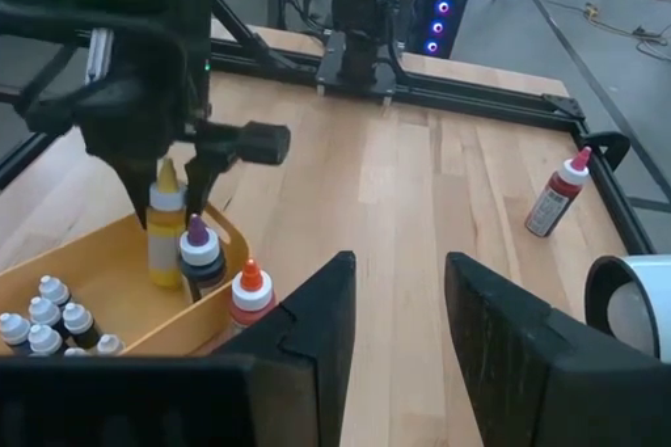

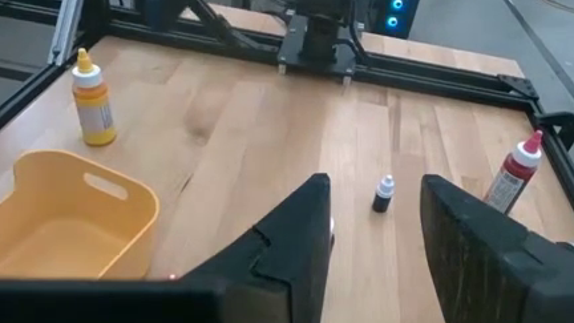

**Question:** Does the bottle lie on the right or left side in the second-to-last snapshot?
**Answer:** right

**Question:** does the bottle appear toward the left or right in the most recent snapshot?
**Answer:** left

